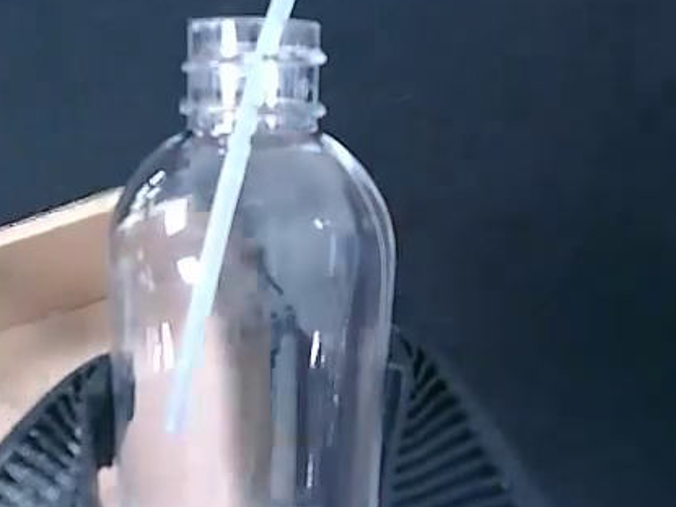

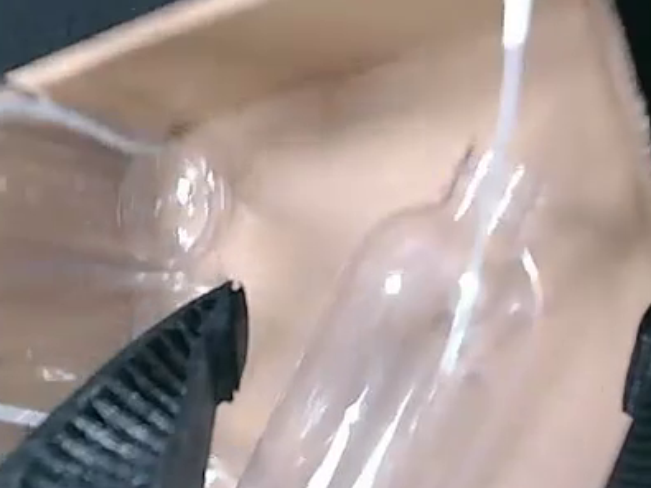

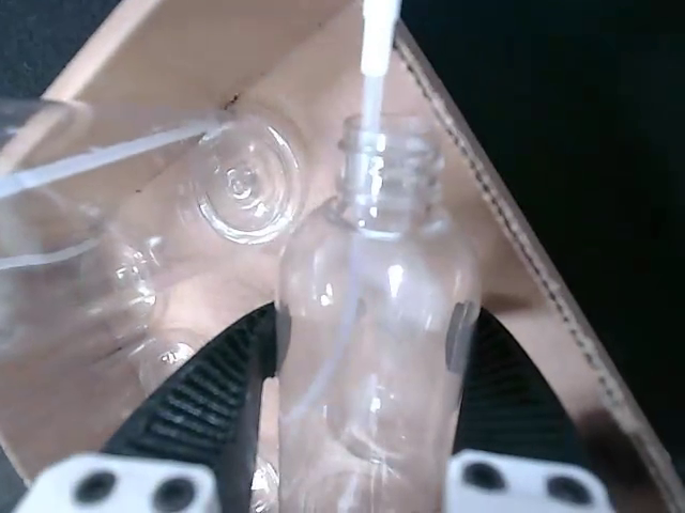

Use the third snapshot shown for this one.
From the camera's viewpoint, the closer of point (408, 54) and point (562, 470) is point (562, 470).
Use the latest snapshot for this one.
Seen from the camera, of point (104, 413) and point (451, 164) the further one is point (104, 413).
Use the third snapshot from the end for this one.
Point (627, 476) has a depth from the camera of 7.8 in.
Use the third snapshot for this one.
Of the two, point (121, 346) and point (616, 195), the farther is point (121, 346).
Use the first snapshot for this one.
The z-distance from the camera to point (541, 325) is 8.4 in.
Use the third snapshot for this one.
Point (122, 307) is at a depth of 7.3 in.
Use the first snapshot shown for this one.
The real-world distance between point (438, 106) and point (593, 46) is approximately 2.0 in.
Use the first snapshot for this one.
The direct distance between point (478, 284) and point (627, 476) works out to 2.5 in.
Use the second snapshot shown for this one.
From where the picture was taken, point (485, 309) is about 6.8 in away.
